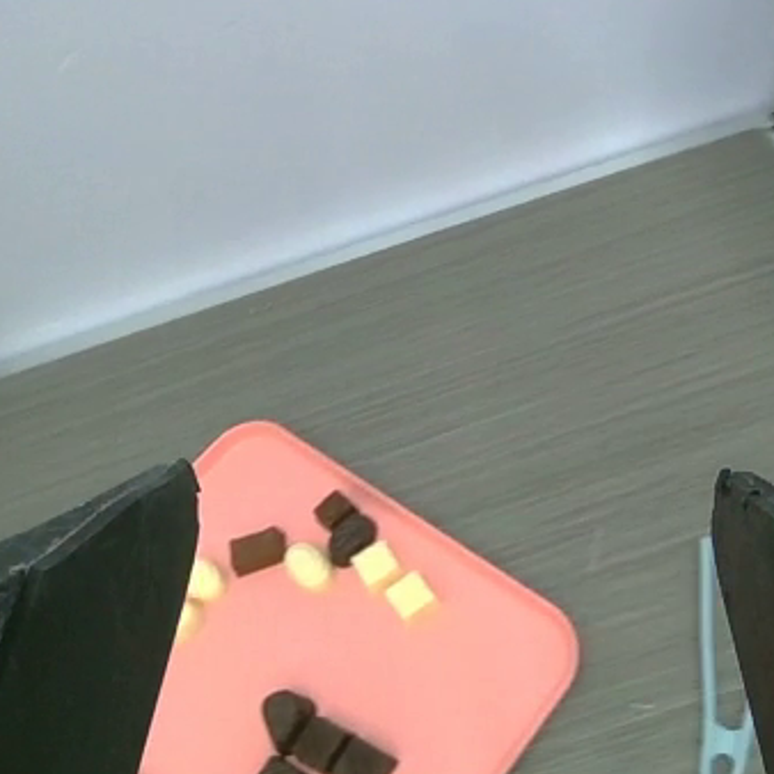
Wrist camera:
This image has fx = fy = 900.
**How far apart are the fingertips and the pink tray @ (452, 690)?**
37.8 cm.

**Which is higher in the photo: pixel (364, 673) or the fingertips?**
The fingertips.

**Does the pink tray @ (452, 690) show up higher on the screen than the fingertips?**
No.

